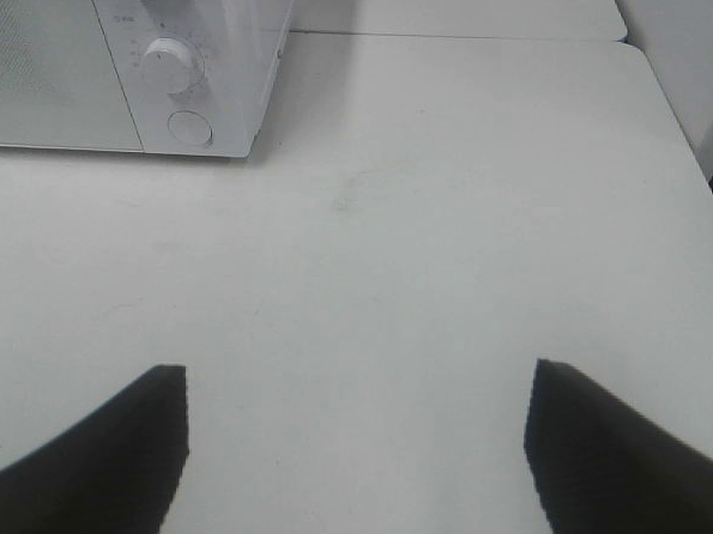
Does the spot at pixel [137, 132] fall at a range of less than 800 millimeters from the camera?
yes
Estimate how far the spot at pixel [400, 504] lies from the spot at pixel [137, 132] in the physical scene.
roughly 365 millimeters
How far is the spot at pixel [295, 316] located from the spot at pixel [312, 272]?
roughly 43 millimeters
